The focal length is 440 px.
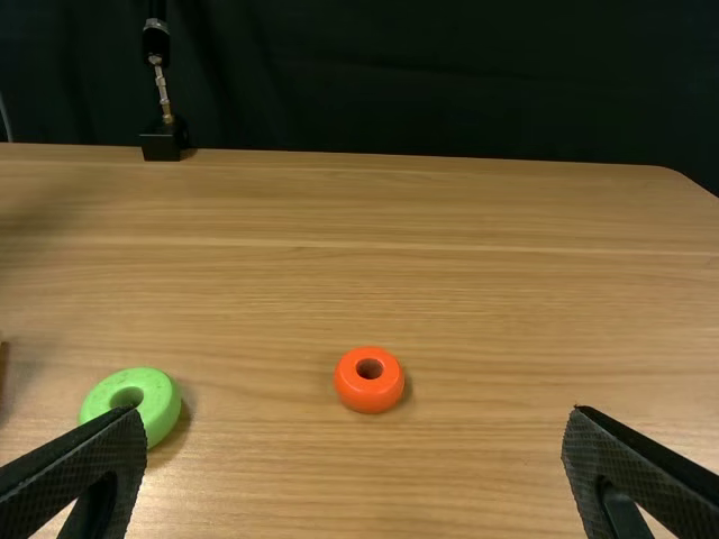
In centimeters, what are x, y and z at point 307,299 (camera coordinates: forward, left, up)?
(35.3, 3.6, -2.2)

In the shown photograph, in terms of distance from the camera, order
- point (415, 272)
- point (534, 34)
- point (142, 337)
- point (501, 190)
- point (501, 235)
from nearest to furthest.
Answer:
point (142, 337) < point (415, 272) < point (501, 235) < point (501, 190) < point (534, 34)

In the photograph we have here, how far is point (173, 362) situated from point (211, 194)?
0.25 meters

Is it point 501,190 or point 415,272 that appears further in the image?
point 501,190

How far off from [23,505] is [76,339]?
0.28 meters

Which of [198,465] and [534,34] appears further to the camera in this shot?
[534,34]

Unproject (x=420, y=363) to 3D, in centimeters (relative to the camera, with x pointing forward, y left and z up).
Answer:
(30.2, -4.7, -6.4)

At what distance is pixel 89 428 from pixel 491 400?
0.25 metres

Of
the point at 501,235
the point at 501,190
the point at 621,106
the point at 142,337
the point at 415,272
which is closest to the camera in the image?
the point at 142,337

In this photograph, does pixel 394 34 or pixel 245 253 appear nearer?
pixel 245 253

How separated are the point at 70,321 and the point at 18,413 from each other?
0.08 m

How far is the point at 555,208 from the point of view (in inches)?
19.65

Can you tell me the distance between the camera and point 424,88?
2.146ft

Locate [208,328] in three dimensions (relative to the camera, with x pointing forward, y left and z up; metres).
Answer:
(0.321, 0.106, -0.042)

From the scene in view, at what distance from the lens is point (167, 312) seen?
33.3cm

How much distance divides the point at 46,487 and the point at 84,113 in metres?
0.80

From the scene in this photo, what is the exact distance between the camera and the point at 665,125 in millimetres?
656

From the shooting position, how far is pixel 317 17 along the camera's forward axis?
0.61 meters

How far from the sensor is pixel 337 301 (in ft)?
1.15

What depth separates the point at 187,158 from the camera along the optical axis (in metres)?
0.57

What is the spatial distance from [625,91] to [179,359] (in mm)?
701

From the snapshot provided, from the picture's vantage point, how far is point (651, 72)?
61.9 cm

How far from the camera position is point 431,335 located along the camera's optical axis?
0.32m
